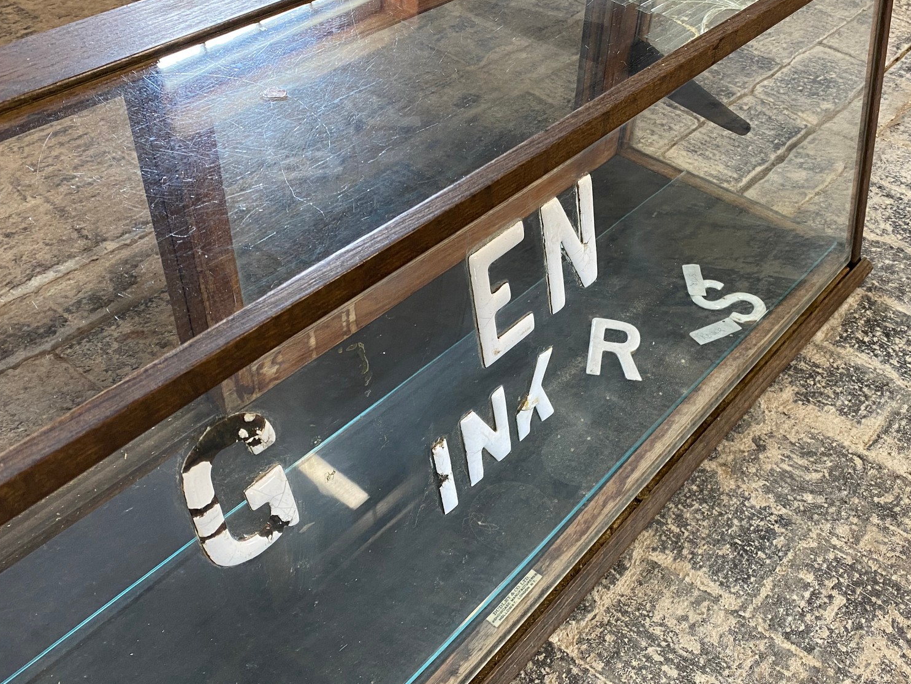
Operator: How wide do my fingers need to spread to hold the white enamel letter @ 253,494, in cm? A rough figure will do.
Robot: About 10cm
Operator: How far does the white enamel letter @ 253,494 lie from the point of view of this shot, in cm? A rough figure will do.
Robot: About 146cm
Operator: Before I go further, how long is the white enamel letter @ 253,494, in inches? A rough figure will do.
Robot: About 6in
